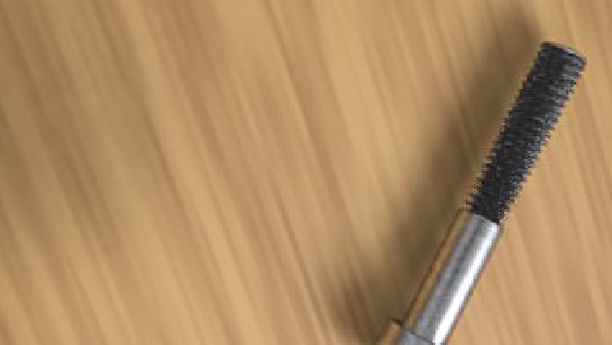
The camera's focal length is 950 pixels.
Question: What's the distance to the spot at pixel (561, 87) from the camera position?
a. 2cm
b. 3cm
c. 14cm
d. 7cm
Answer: c

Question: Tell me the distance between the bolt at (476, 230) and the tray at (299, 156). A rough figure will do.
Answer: 3cm.

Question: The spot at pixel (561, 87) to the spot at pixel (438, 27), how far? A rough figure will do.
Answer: 2cm.

